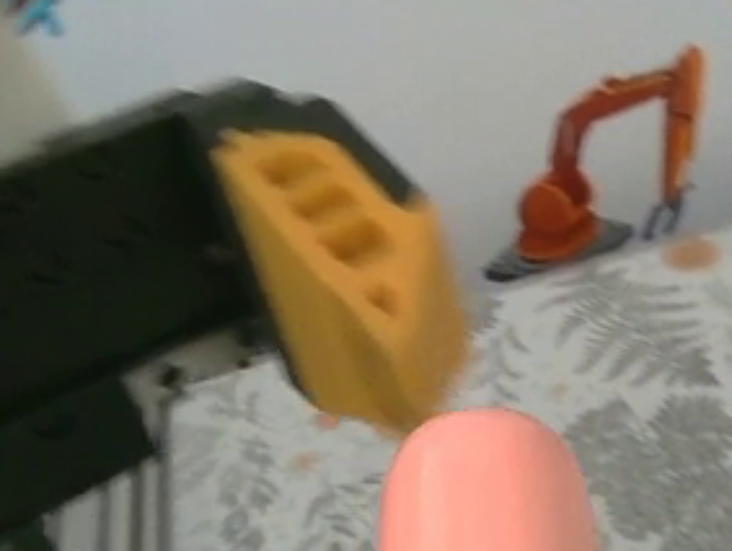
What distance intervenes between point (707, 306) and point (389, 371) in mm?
541

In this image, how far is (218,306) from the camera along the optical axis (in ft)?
0.748

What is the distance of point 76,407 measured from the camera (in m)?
0.215

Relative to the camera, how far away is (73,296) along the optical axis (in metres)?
0.211

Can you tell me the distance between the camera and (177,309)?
22.2 cm

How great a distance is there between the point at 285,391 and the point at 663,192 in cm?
33.7

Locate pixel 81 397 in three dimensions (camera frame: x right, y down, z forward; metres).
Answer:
(-0.057, 0.025, 0.215)

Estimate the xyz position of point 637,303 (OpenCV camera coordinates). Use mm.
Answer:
(184, 19, 675)

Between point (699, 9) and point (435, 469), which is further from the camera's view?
point (699, 9)

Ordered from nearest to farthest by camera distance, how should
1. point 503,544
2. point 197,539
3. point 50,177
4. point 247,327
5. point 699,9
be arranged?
point 503,544 → point 50,177 → point 247,327 → point 197,539 → point 699,9

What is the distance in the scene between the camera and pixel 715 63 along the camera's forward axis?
2.421 ft

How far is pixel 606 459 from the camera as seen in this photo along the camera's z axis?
0.568m

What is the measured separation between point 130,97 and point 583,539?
63.7cm

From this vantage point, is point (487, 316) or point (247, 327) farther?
point (487, 316)

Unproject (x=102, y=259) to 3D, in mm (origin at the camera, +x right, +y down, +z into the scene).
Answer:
(-51, -3, 211)

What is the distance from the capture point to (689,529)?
513 millimetres

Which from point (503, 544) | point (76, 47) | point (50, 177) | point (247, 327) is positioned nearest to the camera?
point (503, 544)

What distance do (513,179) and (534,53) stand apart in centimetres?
9.8

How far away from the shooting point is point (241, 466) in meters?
0.641

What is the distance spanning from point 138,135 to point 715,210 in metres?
0.686

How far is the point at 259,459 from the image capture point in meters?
0.643

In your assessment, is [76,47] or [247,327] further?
[76,47]

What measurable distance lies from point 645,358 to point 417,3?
10.84 inches
